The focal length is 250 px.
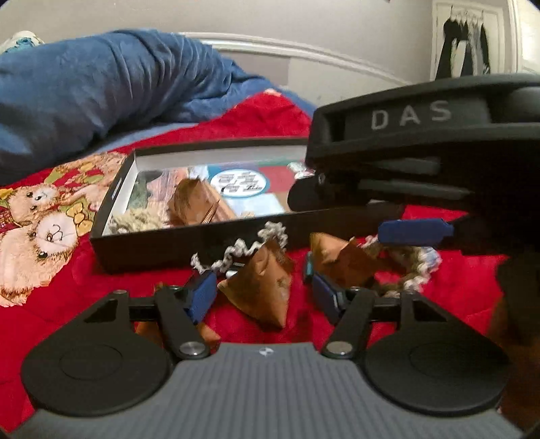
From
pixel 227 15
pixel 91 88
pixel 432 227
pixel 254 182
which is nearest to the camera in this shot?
pixel 432 227

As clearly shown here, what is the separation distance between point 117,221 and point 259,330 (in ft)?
0.481

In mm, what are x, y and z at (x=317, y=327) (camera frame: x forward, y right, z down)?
(163, 36, 79)

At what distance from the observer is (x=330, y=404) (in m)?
0.040

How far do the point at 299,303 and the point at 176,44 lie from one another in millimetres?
691

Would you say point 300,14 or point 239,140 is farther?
point 300,14

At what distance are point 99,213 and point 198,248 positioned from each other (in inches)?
4.19

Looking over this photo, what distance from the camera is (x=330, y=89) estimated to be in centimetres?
147.9

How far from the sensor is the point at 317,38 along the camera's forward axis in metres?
1.240

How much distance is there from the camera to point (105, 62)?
1.268 feet

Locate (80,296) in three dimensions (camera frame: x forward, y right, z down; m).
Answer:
(0.160, -0.157, 0.068)

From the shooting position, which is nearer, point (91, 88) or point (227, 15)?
point (91, 88)

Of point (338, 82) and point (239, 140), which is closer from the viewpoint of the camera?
point (239, 140)

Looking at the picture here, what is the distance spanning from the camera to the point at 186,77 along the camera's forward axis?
620 mm

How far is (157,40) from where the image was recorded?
0.481 metres

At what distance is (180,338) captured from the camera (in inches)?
2.52

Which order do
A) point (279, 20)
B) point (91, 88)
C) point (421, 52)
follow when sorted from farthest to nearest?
point (421, 52)
point (279, 20)
point (91, 88)

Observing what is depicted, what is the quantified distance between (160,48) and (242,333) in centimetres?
66.0

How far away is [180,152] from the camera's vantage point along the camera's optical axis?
36.5cm

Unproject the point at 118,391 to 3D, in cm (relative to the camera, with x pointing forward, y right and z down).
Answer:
(3.8, -3.3, 3.9)

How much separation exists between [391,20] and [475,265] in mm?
2266

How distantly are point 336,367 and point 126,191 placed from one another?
0.316m

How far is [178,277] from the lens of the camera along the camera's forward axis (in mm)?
198
